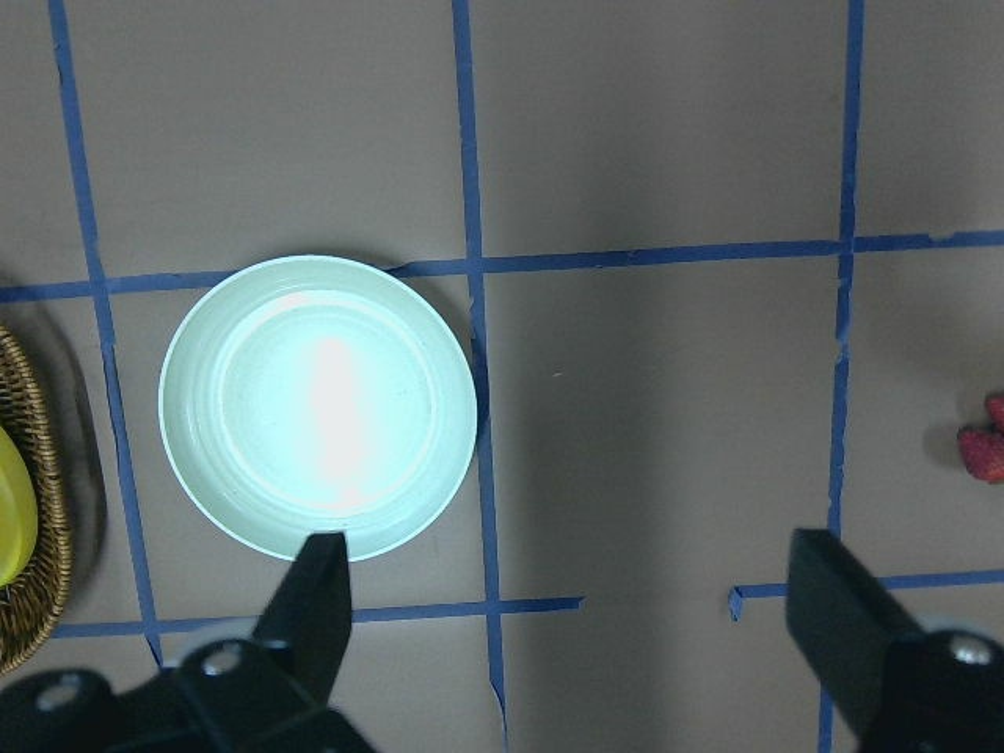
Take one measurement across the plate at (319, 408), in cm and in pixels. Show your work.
Actual size ≈ 19.8 cm
Edges: (159, 407), (476, 407)
Apparent size = 476 − 159 = 317 px
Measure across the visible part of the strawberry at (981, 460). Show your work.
Actual size ≈ 3.2 cm
Edges: (981, 430), (981, 479)
Apparent size = 479 − 430 = 49 px
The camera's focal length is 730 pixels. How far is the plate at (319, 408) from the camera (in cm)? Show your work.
Distance from the camera = focal length × actual size / apparent size = 730 × 19.8 / 317 = 45.6 cm
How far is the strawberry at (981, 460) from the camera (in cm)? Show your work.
Distance from the camera = focal length × actual size / apparent size = 730 × 3.2 / 49 = 47.7 cm
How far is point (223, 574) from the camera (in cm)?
50.3
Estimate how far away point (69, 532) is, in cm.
46.1
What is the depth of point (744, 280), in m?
0.47
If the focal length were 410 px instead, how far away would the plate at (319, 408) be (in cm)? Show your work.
Distance from the camera = focal length × actual size / apparent size = 410 × 19.8 / 317 = 25.6 cm
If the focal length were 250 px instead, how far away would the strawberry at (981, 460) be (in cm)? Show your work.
Distance from the camera = focal length × actual size / apparent size = 250 × 3.2 / 49 = 16.3 cm
